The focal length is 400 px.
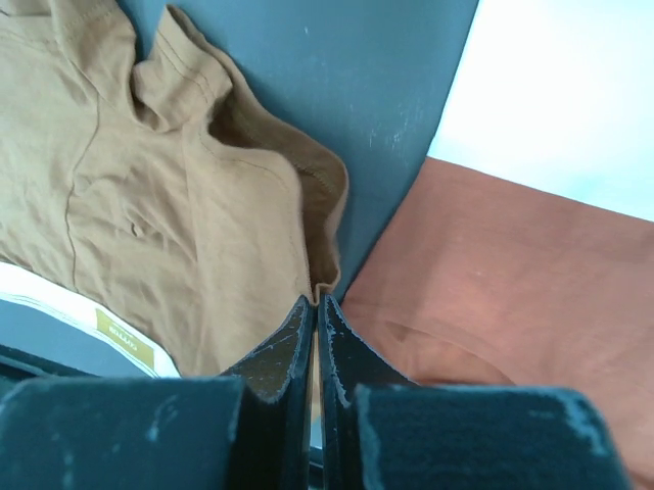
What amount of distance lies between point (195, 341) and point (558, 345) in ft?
0.672

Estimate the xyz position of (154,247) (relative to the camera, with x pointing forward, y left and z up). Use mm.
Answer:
(242, 104, 1)

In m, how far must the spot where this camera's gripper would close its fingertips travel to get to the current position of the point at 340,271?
0.067

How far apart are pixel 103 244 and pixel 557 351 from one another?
26.6 cm

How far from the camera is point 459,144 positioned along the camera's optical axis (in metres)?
0.172

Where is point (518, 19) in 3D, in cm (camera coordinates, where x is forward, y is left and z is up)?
(14.9, -7.2, 8.6)

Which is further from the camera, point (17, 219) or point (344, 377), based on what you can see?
point (17, 219)

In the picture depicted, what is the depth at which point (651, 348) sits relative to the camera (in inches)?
6.98

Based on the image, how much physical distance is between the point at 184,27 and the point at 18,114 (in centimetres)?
13.5

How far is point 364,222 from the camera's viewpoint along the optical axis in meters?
0.201

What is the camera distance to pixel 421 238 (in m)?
0.193

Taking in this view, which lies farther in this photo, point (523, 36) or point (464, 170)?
point (464, 170)

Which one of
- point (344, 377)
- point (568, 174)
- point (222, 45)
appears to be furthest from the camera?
point (222, 45)

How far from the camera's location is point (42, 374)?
35.2 centimetres

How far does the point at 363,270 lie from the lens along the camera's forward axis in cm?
20.9

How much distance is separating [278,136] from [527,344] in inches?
6.21

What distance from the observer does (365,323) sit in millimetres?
219

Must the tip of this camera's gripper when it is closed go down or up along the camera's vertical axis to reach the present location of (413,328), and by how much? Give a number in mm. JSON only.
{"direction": "down", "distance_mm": 21}

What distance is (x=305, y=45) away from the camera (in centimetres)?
17.8

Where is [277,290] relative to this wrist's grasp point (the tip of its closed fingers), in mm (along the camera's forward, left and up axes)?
(57, 22, -1)

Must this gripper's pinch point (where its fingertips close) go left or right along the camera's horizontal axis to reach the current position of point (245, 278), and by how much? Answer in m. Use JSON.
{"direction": "left", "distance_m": 0.039}

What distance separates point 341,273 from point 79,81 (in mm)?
177

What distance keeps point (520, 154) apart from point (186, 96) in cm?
15.8

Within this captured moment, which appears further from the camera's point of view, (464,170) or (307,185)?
(307,185)

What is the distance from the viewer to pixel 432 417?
0.032m

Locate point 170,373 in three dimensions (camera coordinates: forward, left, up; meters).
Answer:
(0.277, 0.109, -0.087)

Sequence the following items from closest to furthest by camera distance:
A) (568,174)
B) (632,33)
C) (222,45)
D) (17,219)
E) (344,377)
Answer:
(344,377) → (632,33) → (568,174) → (222,45) → (17,219)
